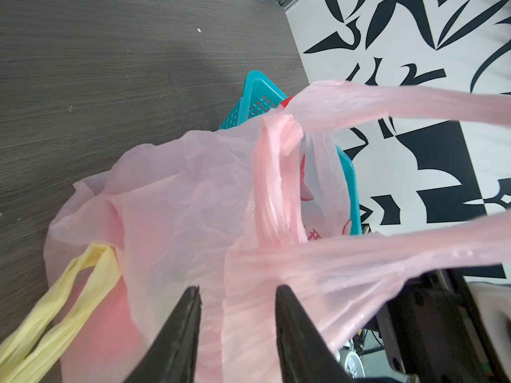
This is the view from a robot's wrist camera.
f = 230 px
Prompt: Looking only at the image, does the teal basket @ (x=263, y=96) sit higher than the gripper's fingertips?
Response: Yes.

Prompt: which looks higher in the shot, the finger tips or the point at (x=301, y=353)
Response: The finger tips.

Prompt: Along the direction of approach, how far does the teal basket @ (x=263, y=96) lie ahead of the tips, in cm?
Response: Roughly 29.3 centimeters.

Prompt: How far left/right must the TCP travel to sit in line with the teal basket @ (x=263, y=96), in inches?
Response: Right by 1.9 inches.

